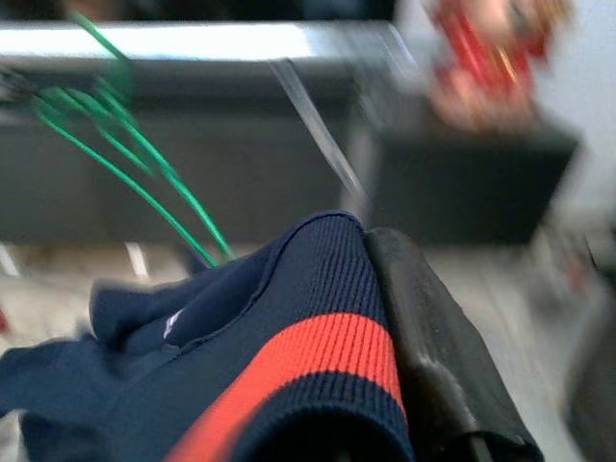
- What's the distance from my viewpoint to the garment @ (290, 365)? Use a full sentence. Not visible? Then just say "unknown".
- Seen from the camera, the garment @ (290, 365) lies at a depth of 7.1 centimetres.
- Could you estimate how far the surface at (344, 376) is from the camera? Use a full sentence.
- By my estimate, the surface at (344, 376) is 6.5 centimetres from the camera.
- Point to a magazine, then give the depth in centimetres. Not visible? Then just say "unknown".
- unknown
